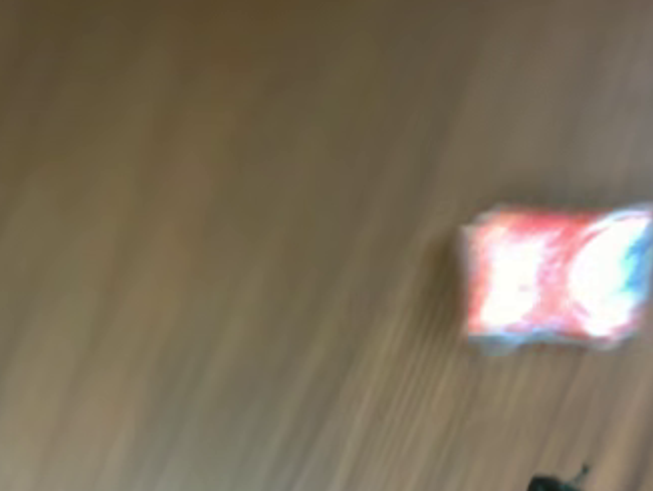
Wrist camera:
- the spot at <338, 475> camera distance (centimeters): 34.5
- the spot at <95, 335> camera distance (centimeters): 38.0
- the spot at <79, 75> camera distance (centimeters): 40.6
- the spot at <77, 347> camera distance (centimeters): 38.1
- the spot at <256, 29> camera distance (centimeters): 38.7
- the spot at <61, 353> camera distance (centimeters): 38.3
